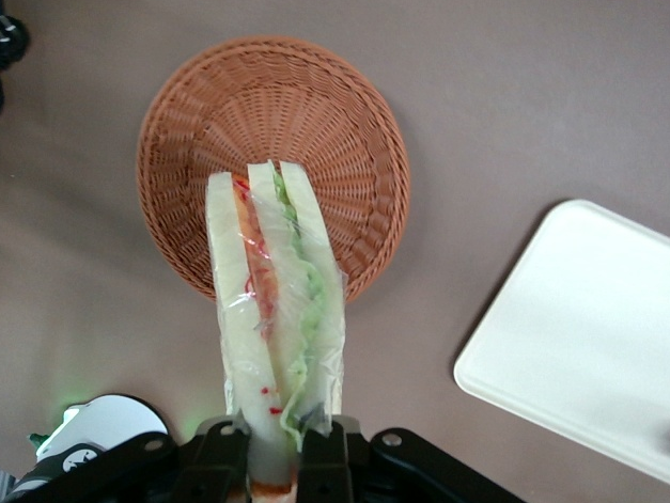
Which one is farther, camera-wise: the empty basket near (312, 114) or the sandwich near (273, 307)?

Probably the empty basket.

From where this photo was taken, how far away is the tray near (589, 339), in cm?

The tray near (589, 339) sits about 48.8 cm away.

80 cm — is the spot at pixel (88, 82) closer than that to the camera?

yep

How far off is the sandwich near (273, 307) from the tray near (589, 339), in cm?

Straight line: 48.8 cm.

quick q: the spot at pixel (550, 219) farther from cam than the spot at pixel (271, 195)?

yep

